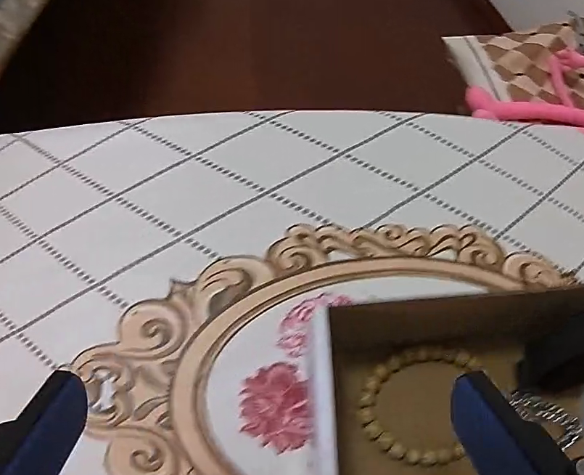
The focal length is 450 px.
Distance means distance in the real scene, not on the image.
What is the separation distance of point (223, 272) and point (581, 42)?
0.893m

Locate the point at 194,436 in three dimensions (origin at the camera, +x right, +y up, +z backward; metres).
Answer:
(-0.051, -0.106, -0.217)

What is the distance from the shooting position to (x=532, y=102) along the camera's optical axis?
679 millimetres

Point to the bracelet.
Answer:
(397, 449)

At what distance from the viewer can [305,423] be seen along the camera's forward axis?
22.3 cm

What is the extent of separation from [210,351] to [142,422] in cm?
5.6

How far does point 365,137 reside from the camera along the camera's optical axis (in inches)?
12.88

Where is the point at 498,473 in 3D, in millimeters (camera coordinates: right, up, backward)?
(46, -51, -80)

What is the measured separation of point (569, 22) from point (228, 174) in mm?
869

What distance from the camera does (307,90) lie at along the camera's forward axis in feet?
3.324

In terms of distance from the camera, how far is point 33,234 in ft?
0.906

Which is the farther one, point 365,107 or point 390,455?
point 365,107

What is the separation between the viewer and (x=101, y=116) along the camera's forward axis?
3.132ft

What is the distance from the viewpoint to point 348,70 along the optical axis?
3.476 ft

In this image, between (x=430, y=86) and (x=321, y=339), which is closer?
(x=321, y=339)

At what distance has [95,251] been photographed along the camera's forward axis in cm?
27.1

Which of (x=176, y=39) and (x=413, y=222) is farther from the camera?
(x=176, y=39)

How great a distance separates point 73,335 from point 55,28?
4.361 feet
